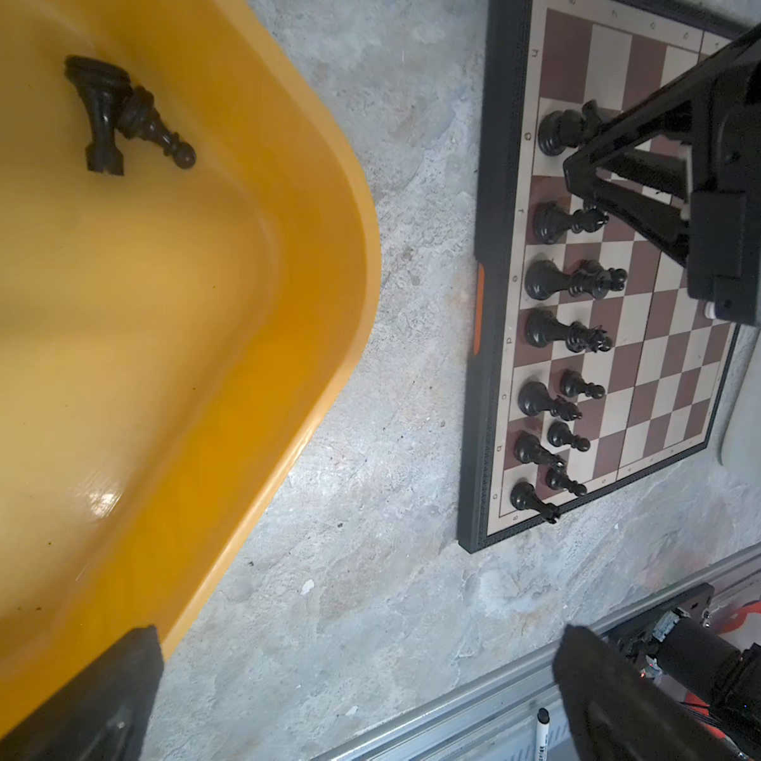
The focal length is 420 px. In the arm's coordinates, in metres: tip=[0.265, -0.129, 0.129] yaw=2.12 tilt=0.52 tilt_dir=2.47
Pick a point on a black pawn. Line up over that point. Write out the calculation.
Black pawn: at (141, 122)
Spot straight below the gripper: (228, 453)
Offset right in the image ≈ -0.021 m
Offset up in the image ≈ 0.117 m
Image right, in the arm's axes = (cos(yaw), sin(yaw)) = (cos(2.12), sin(2.12)) = (-0.522, 0.853)
Image up, in the arm's axes = (-sin(yaw), cos(yaw)) = (-0.853, -0.522)
Move = offset right × image right + offset up × image up = -0.021 × (-0.522, 0.853) + 0.117 × (-0.853, -0.522) = (-0.089, -0.079) m
Target = tip + move = (0.265, -0.129) + (-0.089, -0.079) = (0.176, -0.208) m
Distance to move = √((-0.089)² + (-0.079)²) = 0.119 m
Lined up to begin with (within 0.02 m)? 0.119 ≥ 0.02, so no
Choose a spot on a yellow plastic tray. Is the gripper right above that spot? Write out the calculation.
Yellow plastic tray: at (65, 350)
Spot straight below the gripper: (228, 453)
Offset right in the image ≈ -0.054 m
Offset up in the image ≈ 0.050 m
Image right, in the arm's axes = (cos(yaw), sin(yaw)) = (cos(2.12), sin(2.12)) = (-0.522, 0.853)
Image up, in the arm's axes = (-sin(yaw), cos(yaw)) = (-0.853, -0.522)
Move = offset right × image right + offset up × image up = -0.054 × (-0.522, 0.853) + 0.050 × (-0.853, -0.522) = (-0.014, -0.072) m
Target = tip + move = (0.265, -0.129) + (-0.014, -0.072) = (0.251, -0.201) m
Distance to move = √((-0.014)² + (-0.072)²) = 0.073 m
Lined up (within 0.02 m)? 0.073 ≥ 0.02, so no
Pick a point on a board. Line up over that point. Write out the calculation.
Board: at (567, 51)
Spot straight below the gripper: (228, 453)
Offset right in the image ≈ 0.169 m
Offset up in the image ≈ 0.169 m
Image right, in the arm's axes = (cos(yaw), sin(yaw)) = (cos(2.12), sin(2.12)) = (-0.522, 0.853)
Image up, in the arm's axes = (-sin(yaw), cos(yaw)) = (-0.853, -0.522)
Move = offset right × image right + offset up × image up = 0.169 × (-0.522, 0.853) + 0.169 × (-0.853, -0.522) = (-0.232, 0.056) m
Target = tip + move = (0.265, -0.129) + (-0.232, 0.056) = (0.033, -0.073) m
Distance to move = √((-0.232)² + 0.056²) = 0.239 m
Lined up to begin with (within 0.02 m)? 0.239 ≥ 0.02, so no
